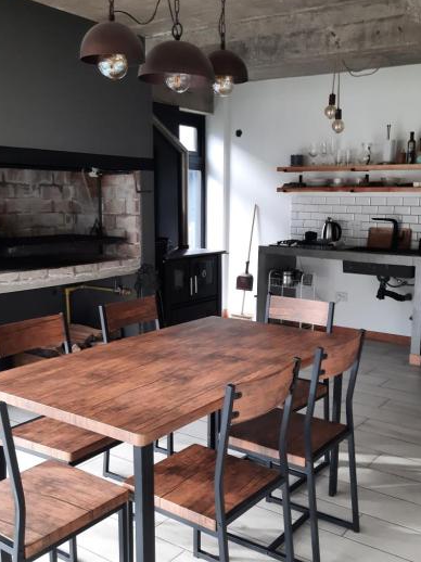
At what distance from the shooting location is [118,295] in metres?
4.87

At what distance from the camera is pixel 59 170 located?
15.2ft

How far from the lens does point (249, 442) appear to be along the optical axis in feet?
7.63

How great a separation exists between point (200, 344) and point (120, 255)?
8.12 ft

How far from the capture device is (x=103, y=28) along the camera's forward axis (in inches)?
88.9

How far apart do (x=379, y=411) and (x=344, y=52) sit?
8.42ft

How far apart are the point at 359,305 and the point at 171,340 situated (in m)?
3.58

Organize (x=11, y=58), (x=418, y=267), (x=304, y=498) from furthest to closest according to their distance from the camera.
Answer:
(x=418, y=267), (x=11, y=58), (x=304, y=498)

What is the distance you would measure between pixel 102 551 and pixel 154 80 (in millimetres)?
1987

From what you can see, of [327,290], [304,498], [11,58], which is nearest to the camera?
[304,498]

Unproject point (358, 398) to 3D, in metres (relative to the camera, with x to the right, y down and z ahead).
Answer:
(1.06, 0.84, 4.19)

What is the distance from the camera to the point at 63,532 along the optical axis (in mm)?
1755

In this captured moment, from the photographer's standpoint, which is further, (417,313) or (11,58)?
(417,313)

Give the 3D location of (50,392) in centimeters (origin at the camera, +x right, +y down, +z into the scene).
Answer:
(-55, 39, 206)

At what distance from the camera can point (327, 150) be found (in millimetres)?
6011

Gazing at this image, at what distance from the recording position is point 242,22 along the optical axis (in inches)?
178

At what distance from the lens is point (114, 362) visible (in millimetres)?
2432

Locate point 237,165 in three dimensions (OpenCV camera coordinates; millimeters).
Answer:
(303, -1303, 6743)

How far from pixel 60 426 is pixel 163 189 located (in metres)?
3.59

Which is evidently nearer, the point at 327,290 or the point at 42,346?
the point at 42,346

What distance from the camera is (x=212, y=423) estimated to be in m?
2.81

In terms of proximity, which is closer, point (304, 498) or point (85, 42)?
point (85, 42)

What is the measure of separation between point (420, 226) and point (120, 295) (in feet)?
9.39
